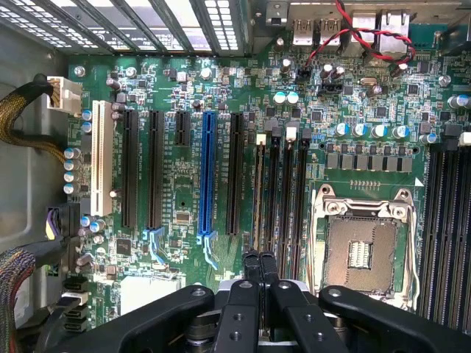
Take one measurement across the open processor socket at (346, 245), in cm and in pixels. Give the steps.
Physical size ≈ 7.6 cm
Endpoints: (309, 243), (414, 249)
Size in the image = √((414 − 309)² + (249 − 243)²) = 105 px
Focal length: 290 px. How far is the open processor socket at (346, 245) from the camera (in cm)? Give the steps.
Distance from the camera = focal length × physical size / size in the image = 290 × 7.6 / 105 = 21.0 cm
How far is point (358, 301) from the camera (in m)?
0.10
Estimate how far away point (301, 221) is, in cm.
21.5
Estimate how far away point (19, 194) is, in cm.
19.7
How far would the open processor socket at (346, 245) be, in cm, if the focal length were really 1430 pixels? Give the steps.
Distance from the camera = focal length × physical size / size in the image = 1430 × 7.6 / 105 = 103.5 cm
